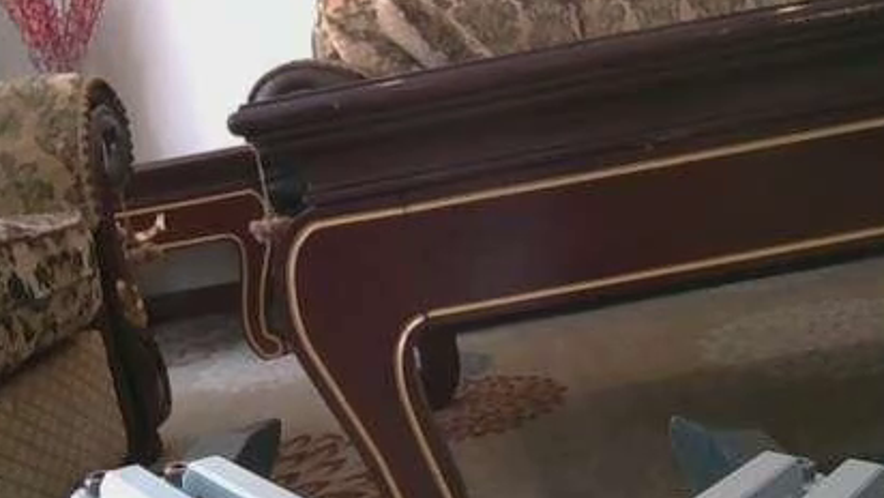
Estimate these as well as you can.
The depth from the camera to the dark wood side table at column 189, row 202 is 197 cm.
